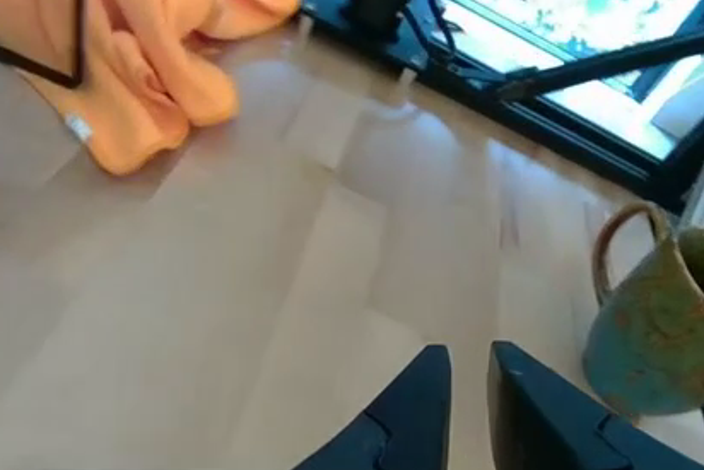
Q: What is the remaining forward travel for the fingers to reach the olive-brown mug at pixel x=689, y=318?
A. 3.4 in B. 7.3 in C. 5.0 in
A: B. 7.3 in
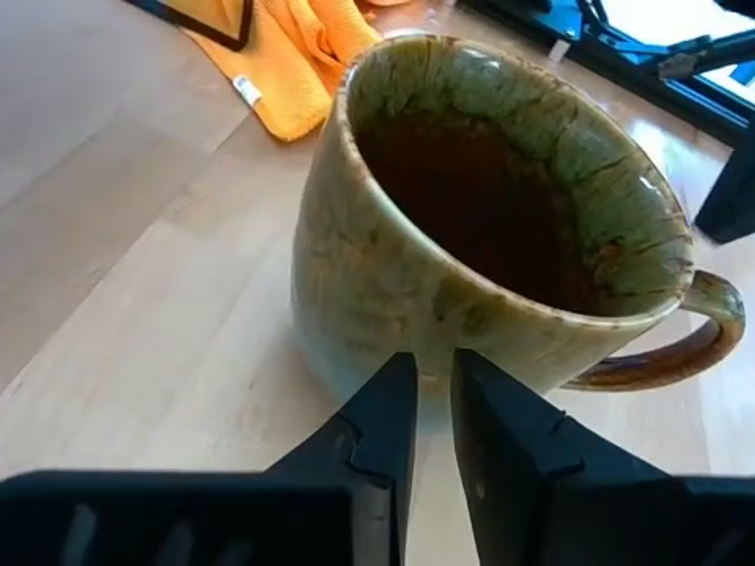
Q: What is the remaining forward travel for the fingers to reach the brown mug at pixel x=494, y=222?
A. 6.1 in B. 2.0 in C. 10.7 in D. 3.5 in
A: D. 3.5 in
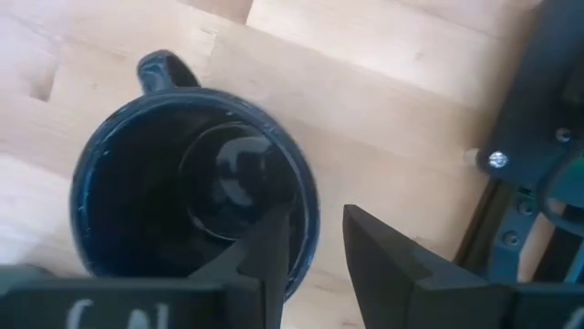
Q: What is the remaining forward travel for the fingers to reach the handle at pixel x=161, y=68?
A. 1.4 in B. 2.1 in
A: A. 1.4 in
